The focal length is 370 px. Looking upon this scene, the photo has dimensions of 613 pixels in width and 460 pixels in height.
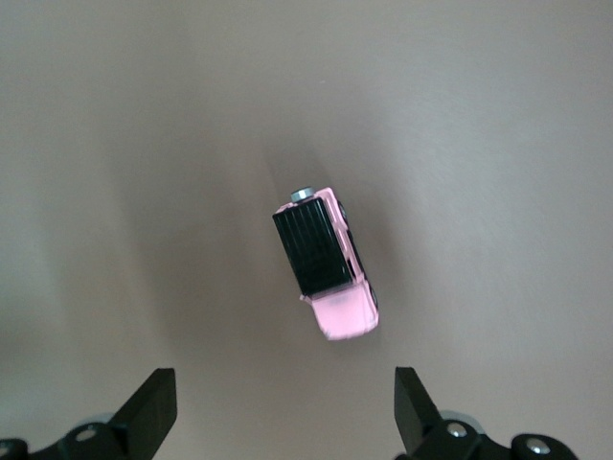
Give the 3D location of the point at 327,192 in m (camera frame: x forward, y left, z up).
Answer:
(0.295, -0.014, 0.033)

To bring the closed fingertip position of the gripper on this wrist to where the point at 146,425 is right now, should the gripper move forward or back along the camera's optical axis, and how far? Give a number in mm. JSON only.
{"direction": "back", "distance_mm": 41}

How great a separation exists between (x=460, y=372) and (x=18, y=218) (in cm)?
48.1

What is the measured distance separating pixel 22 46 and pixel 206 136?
0.225m

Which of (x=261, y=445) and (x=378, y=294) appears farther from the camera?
(x=261, y=445)

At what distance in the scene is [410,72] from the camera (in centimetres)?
29.5

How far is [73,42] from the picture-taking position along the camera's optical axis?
363 mm

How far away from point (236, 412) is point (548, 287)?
12.19 inches

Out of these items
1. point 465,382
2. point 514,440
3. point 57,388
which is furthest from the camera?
point 57,388

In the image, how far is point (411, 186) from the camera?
0.306 meters

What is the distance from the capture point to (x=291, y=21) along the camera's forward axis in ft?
1.023

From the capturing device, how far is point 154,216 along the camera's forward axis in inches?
14.46

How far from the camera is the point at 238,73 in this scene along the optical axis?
0.328 metres

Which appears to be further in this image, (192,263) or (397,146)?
(192,263)

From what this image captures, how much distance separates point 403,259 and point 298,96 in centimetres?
16.6

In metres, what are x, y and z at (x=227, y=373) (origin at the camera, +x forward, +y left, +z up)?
(0.371, 0.082, -0.140)

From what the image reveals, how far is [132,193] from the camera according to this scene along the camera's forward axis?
0.370 meters

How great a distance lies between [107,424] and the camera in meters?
0.114

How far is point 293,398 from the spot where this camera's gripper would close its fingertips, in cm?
21.6

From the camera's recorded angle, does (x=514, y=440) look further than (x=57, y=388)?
No

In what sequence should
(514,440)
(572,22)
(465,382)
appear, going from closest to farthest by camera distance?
(514,440), (572,22), (465,382)

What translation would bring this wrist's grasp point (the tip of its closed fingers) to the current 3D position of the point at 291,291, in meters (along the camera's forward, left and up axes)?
(0.180, 0.006, 0.009)

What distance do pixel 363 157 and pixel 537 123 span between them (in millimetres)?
133

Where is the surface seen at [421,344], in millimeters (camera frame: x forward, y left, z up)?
(322, -98, -96)

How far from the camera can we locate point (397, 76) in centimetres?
29.8

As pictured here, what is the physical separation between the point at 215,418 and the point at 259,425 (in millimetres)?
49

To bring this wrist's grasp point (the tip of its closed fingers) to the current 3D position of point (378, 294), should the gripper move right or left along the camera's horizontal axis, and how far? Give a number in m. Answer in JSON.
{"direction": "right", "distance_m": 0.071}
